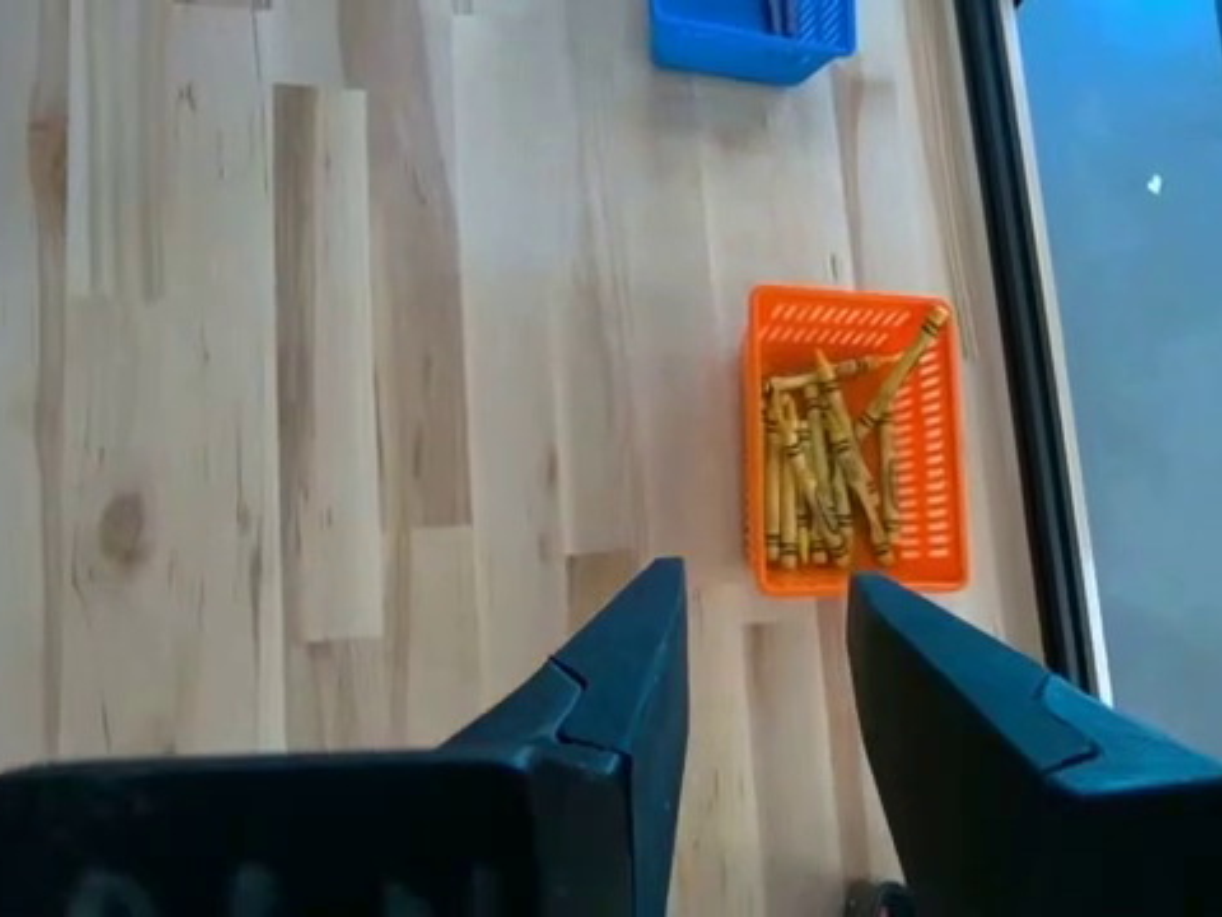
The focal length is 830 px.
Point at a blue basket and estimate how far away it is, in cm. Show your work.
Pixel: (714, 39)
Endpoints: (653, 43), (854, 43)
Size in pixels = 854 - 653 = 201 px
Physical size: about 11.0 cm
Distance from the camera = focal length * physical size / size in pixels = 830 * 11.0 / 201 = 45.4 cm
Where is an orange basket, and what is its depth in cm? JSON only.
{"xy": [843, 322], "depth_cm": 43.7}
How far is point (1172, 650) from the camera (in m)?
1.562
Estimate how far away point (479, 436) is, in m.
0.418
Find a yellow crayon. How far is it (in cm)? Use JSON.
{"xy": [935, 319], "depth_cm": 43.1}
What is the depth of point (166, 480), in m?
0.377
